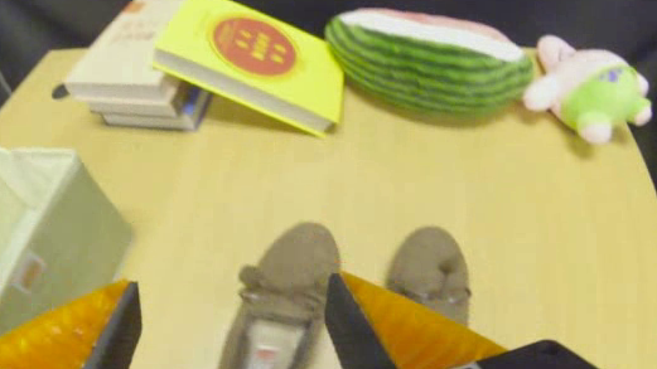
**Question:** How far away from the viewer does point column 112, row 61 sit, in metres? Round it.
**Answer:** 0.50 metres

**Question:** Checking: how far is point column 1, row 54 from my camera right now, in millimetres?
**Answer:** 789 millimetres

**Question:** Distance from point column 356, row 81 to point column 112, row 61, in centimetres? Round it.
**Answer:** 36 centimetres

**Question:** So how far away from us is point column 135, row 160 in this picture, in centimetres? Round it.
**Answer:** 54 centimetres

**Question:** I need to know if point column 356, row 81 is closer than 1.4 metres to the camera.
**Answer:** yes

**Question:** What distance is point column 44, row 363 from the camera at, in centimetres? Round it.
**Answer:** 8 centimetres

